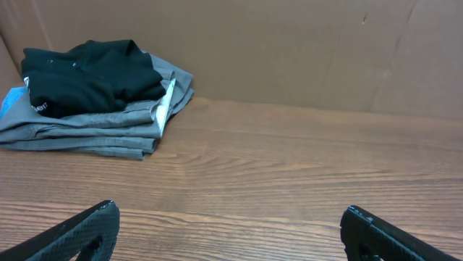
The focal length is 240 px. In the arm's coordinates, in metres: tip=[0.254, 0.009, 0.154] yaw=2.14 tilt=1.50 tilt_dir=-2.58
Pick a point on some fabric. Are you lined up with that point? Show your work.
Fabric: at (106, 75)
Where the gripper would land if lowered vertically: below the image
Gap right in the image ≈ -0.218 m
Gap up in the image ≈ 0.342 m
Image right, in the arm's axes = (cos(yaw), sin(yaw)) = (cos(2.14), sin(2.14)) = (-0.539, 0.842)
Image up, in the arm's axes = (-sin(yaw), cos(yaw)) = (-0.842, -0.539)
Move = gap right × image right + gap up × image up = -0.218 × (-0.539, 0.842) + 0.342 × (-0.842, -0.539) = (-0.170, -0.368) m
Target = tip + move = (0.254, 0.009) + (-0.170, -0.368) = (0.084, -0.359) m
Distance to move = √((-0.170)² + (-0.368)²) = 0.405 m
Lined up (within 0.02 m)? 0.405 ≥ 0.02, so no
